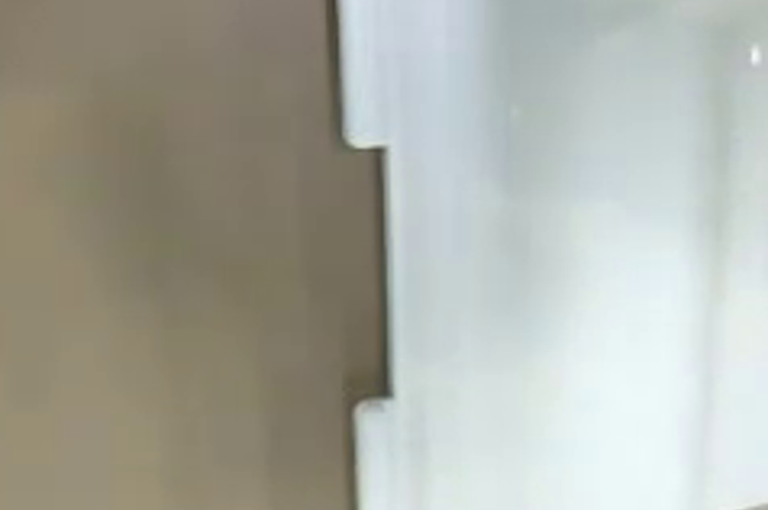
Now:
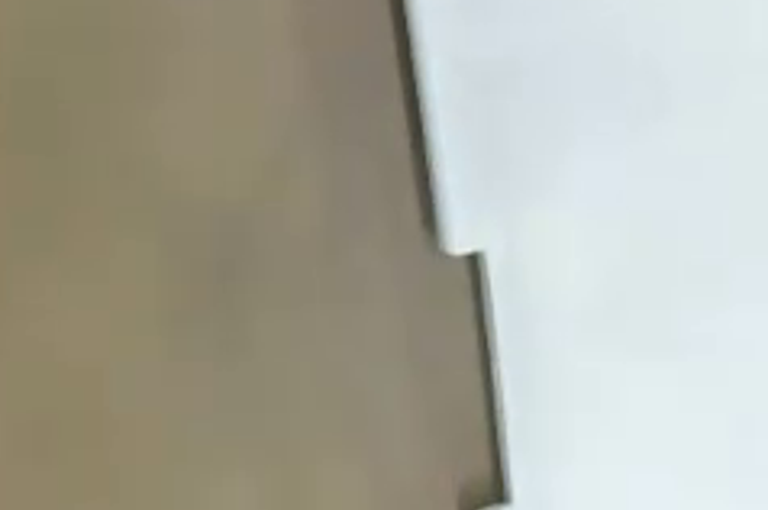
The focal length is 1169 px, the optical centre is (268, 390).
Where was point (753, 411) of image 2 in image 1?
[643, 335]
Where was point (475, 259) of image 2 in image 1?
[380, 154]
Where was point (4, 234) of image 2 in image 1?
out of view
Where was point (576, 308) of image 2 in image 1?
[474, 213]
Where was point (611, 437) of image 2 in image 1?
[499, 343]
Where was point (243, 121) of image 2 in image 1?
out of view
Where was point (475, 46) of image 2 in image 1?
out of view
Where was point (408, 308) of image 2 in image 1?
[309, 196]
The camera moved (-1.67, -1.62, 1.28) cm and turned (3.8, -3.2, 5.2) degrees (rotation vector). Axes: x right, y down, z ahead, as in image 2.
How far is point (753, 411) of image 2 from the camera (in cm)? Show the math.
In image 1: (643, 335)
Lens distortion: too large to triangulate
Estimated depth ~ 45.4 cm
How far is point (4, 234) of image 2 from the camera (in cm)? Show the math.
In image 1: out of view, so can't triangulate
Estimated depth ~ 39.6 cm
